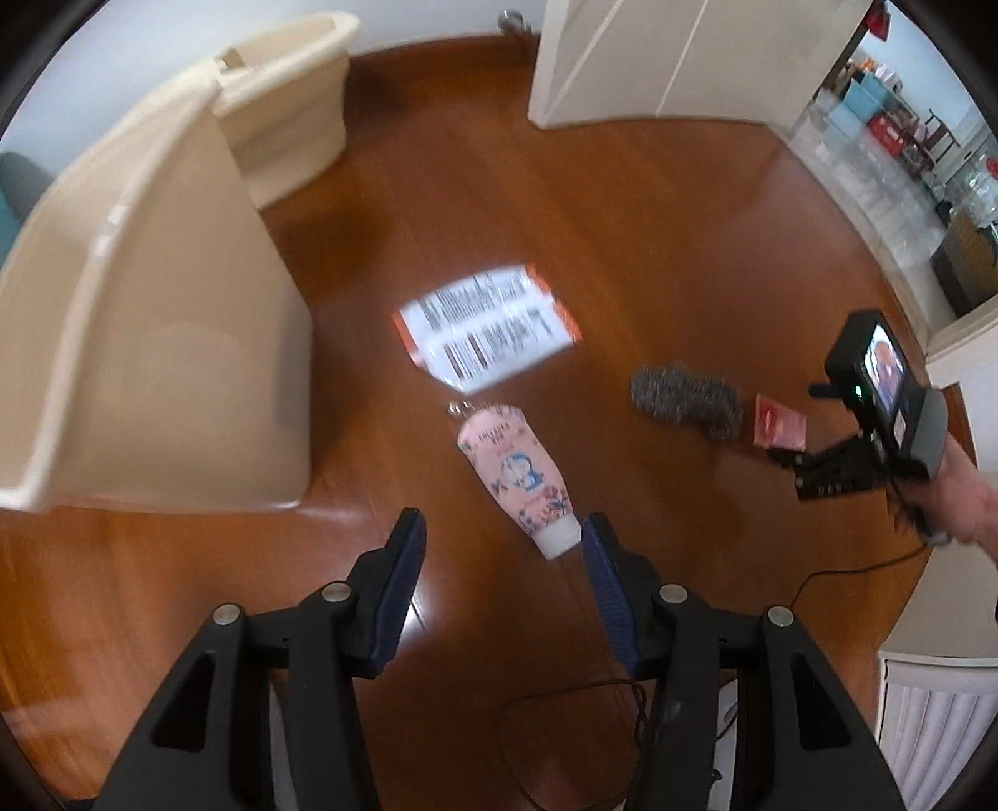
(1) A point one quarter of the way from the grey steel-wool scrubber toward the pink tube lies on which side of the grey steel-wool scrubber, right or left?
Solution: Left.
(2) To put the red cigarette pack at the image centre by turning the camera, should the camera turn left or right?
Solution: Right.
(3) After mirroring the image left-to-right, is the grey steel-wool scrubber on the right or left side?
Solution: Left.
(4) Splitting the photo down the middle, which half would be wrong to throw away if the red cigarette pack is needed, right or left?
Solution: Right.
